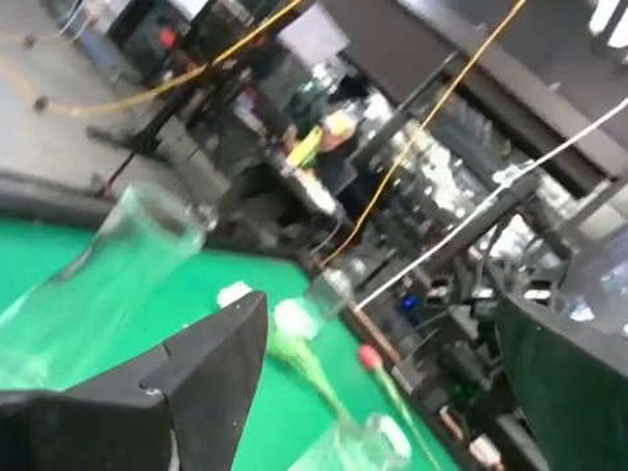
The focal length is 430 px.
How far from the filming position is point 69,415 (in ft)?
0.134

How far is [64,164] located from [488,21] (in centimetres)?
317.9

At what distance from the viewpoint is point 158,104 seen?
116.51 inches

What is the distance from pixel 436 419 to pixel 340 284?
32.0cm

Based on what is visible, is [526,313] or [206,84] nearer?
[526,313]

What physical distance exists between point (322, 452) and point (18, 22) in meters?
3.798

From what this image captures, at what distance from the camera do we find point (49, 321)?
216 millimetres

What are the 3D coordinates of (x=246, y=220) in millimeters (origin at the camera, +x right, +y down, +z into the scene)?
(-455, -102, 2914)

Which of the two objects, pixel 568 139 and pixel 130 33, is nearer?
pixel 568 139

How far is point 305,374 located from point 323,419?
2.25 inches

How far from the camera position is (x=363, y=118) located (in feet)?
12.099

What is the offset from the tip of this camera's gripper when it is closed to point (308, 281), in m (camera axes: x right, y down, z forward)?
(-0.025, 0.069, 0.702)

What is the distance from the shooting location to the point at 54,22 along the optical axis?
363.9 centimetres

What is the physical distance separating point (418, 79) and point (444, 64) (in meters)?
0.232

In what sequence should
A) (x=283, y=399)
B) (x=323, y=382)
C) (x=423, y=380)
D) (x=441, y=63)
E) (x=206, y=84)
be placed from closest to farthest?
(x=283, y=399), (x=323, y=382), (x=423, y=380), (x=206, y=84), (x=441, y=63)

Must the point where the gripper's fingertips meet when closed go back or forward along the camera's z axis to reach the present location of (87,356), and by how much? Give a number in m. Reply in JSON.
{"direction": "forward", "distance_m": 0.123}

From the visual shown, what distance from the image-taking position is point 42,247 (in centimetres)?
35.3

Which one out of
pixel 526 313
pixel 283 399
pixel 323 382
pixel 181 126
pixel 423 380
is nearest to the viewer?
pixel 526 313

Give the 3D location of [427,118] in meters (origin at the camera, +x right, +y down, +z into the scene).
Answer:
(0.953, -0.981, 3.514)

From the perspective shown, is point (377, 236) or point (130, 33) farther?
point (130, 33)

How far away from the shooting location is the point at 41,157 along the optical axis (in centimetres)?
207.4

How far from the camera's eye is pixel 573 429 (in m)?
0.067

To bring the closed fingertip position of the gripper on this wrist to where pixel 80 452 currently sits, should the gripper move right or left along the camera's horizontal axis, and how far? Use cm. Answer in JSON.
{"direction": "left", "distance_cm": 3.8}

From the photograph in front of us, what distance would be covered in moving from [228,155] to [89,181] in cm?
186.2

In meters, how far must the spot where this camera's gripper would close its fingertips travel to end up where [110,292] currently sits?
0.149

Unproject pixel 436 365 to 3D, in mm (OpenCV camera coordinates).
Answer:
(216, 230, 733)

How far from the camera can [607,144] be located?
297.1cm
